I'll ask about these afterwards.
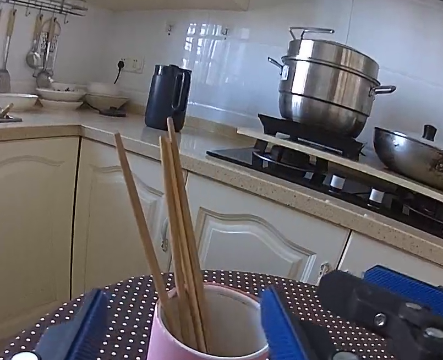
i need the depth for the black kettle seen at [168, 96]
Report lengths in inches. 43.1
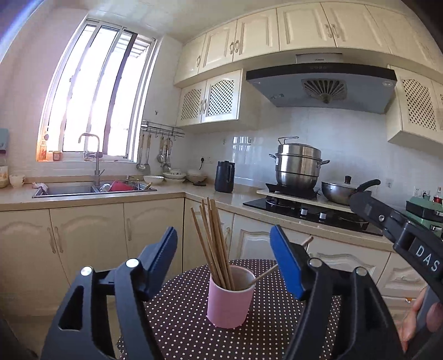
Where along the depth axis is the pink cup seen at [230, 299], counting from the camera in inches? 8.7
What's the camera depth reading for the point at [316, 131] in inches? 41.6
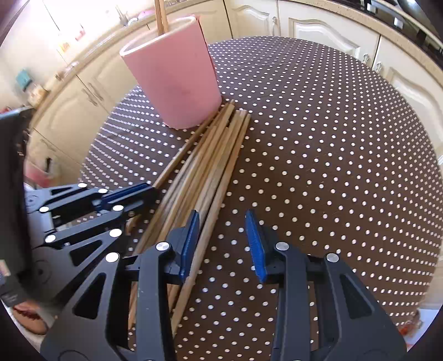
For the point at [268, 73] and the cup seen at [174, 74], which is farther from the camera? point at [268, 73]
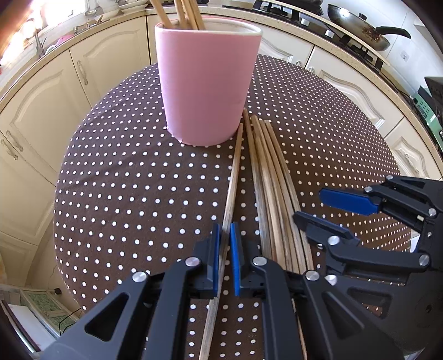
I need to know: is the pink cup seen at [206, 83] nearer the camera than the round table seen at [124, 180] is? Yep
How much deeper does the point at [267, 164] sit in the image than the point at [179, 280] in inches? 3.5
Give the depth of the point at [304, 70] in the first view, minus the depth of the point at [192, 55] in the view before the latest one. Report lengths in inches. 28.2
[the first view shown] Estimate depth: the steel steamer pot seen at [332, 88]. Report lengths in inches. 31.9
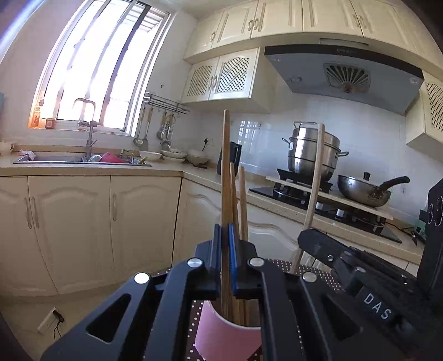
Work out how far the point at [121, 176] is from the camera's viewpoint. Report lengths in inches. 26.7
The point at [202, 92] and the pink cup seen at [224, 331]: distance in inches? 56.0
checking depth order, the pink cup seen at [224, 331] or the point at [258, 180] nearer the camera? pink cup seen at [224, 331]
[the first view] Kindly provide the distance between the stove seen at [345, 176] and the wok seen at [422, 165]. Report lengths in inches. 7.7
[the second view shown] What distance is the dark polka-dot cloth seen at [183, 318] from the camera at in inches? 9.7
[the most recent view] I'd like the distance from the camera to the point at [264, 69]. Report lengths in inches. 38.0
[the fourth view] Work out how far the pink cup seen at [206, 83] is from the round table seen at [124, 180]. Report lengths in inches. 4.1
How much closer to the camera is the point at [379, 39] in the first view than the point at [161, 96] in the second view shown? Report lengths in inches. 13.2
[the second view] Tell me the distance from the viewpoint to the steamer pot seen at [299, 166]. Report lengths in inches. 32.9
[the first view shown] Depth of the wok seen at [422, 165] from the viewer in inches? 27.2
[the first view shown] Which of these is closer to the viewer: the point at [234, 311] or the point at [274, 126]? point at [234, 311]
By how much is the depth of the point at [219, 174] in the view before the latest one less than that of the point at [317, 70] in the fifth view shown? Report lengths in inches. 20.4
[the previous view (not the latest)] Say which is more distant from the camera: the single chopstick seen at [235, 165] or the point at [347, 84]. point at [347, 84]
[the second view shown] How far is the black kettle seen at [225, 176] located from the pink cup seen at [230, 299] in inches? 39.9
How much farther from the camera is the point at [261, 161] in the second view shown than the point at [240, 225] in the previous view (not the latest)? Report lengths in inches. 48.7
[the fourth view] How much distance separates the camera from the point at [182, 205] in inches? 5.1
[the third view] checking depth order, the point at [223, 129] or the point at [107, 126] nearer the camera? point at [223, 129]
